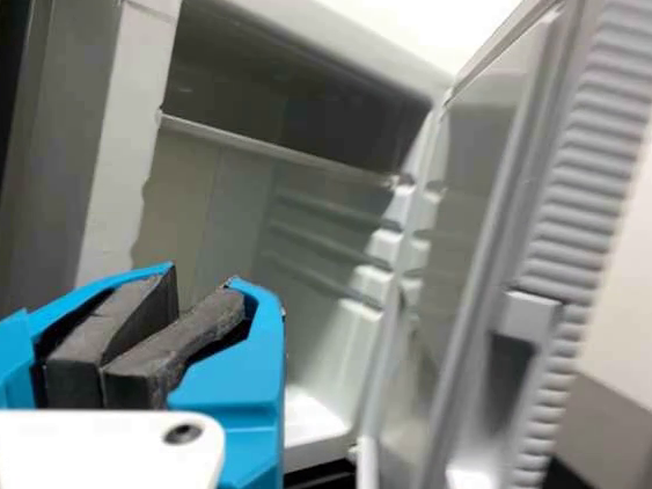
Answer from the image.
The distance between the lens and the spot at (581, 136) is 189 mm.
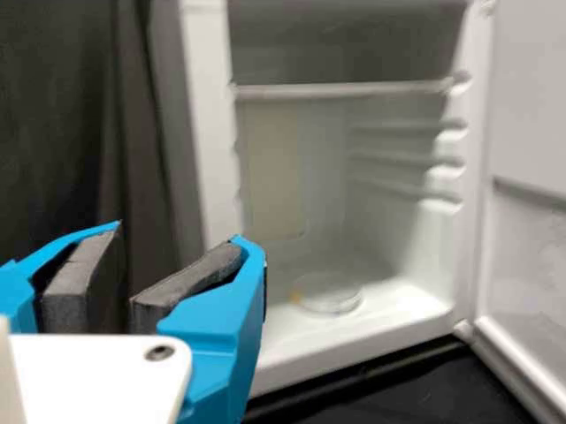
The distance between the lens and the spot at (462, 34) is 423 mm.
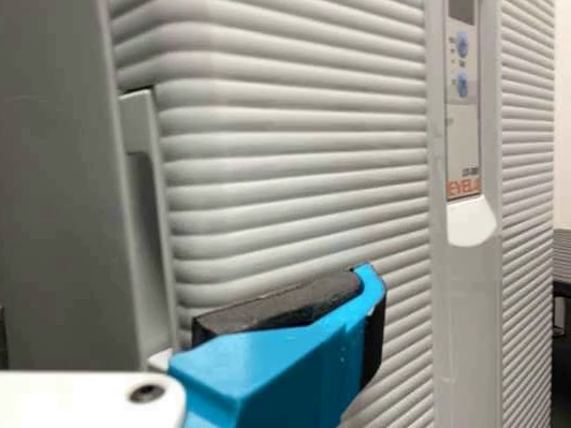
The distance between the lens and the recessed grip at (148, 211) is 150 mm.
